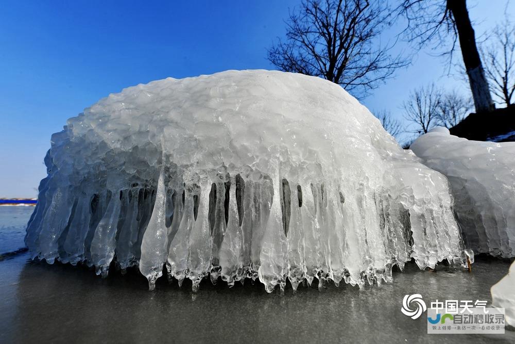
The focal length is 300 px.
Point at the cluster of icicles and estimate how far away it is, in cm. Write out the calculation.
Location: (226, 232)
Opposite edges: (29, 223), (461, 244)
Size in pixels = √((461 - 29)² + (244 - 223)²) = 433 px
Physical size ≈ 143.6 cm
Depth = focal length × physical size / size in pixels = 300 × 143.6 / 433 = 99.5 cm
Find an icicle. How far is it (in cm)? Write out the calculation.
Location: (155, 238)
Opposite edges: (149, 289), (163, 165)
Size in pixels = √((163 - 149)² + (289 - 165)²) = 125 px
Physical size ≈ 38.4 cm
Depth = focal length × physical size / size in pixels = 300 × 38.4 / 125 = 92.2 cm
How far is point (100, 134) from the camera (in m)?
1.089
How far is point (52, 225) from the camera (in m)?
1.226
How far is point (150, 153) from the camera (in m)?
1.030
